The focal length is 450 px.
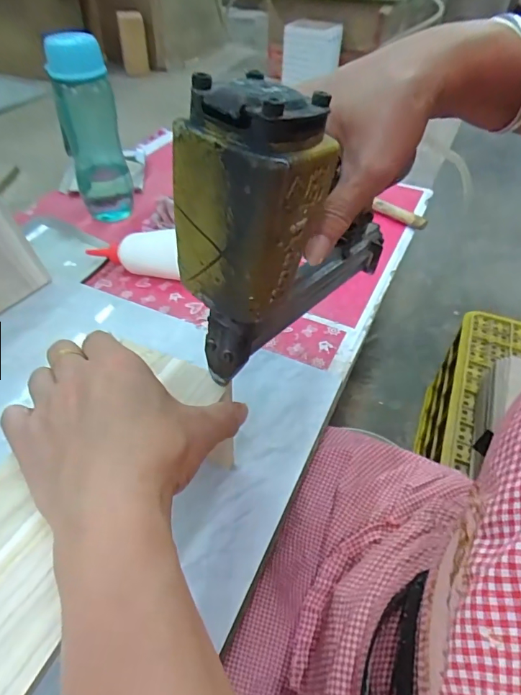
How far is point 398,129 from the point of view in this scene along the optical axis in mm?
233

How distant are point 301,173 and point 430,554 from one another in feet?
0.95

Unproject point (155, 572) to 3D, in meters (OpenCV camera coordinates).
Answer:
(-0.038, 0.081, 0.161)

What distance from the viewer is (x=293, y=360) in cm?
46.9

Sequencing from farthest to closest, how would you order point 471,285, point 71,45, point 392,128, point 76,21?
point 471,285 > point 76,21 > point 71,45 > point 392,128

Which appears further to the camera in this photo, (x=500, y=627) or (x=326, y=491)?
(x=326, y=491)

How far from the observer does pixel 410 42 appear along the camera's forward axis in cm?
24.0

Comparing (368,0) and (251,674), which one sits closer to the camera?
(251,674)

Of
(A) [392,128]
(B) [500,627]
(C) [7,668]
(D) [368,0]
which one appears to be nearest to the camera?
(B) [500,627]

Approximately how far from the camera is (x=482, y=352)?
1.06m

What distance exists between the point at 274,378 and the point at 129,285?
0.819 ft

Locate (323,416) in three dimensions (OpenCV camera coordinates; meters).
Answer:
(0.060, 0.065, 0.427)

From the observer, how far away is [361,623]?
320 millimetres

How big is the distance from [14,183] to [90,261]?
33.9 cm

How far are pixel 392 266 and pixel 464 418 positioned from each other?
45.7 centimetres

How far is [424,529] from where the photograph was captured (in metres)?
0.36

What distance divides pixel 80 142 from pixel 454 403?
85.1cm

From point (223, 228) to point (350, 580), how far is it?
0.30 meters

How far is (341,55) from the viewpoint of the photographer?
1150 mm

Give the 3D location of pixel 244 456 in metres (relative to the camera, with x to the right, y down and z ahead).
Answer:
(-0.014, 0.095, 0.390)

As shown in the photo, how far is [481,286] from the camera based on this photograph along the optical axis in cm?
178.6

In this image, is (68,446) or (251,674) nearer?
(68,446)

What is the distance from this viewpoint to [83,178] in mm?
694
